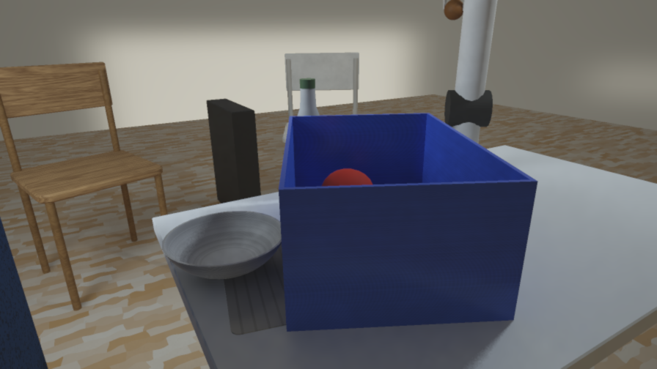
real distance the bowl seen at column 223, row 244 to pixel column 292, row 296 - 22.9 cm
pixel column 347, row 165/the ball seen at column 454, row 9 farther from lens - The ball seen at column 454, row 9
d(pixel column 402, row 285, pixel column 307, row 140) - 39.3 cm
